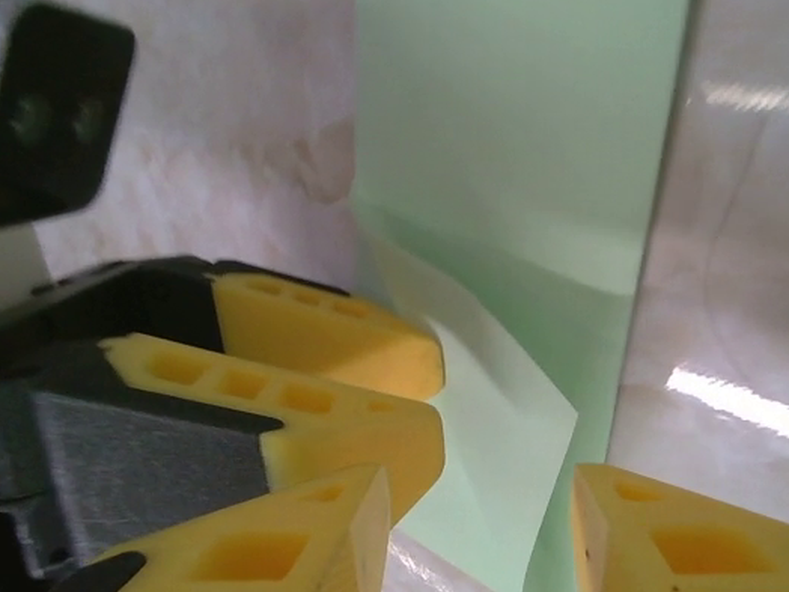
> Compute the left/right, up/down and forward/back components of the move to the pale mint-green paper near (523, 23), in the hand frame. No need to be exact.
I'd say 0 in to the right, 3 in up and 3 in forward.
